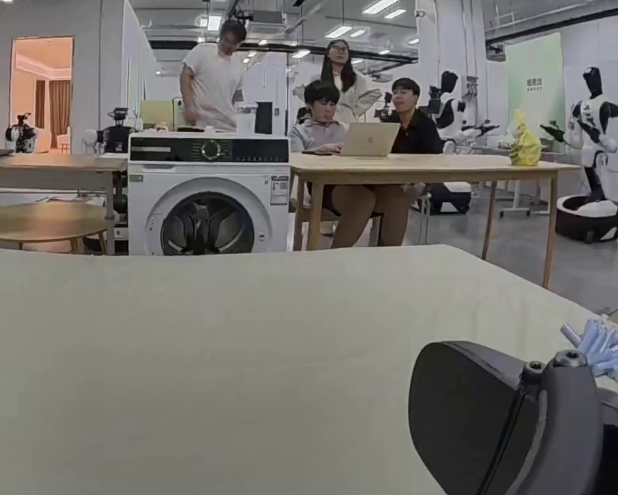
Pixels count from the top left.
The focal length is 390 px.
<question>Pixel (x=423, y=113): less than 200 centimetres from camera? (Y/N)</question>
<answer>N</answer>
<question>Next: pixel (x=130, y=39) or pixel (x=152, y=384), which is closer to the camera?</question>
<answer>Pixel (x=152, y=384)</answer>
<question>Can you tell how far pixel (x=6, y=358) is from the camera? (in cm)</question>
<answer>38.8 centimetres</answer>
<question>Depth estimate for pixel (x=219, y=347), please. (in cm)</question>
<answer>53.9 centimetres</answer>
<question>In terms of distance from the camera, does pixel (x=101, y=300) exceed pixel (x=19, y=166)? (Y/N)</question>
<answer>N</answer>
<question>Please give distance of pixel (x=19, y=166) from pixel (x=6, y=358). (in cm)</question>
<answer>110.1 centimetres</answer>
